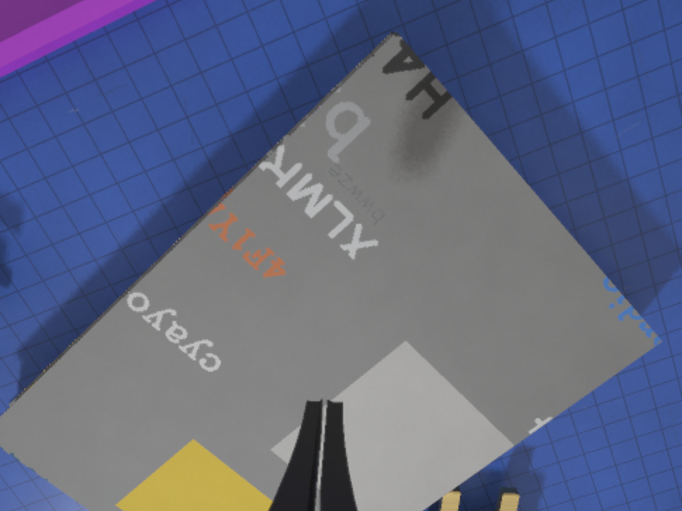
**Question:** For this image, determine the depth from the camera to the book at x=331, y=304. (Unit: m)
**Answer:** 0.182 m

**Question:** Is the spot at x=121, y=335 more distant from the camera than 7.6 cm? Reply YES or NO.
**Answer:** YES

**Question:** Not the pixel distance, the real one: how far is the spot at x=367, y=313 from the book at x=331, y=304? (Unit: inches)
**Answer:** 0.5 in

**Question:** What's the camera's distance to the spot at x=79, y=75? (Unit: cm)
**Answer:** 17.4 cm

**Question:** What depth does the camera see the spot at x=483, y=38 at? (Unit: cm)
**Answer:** 16.8 cm

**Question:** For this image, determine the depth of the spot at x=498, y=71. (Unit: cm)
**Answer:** 17.1 cm

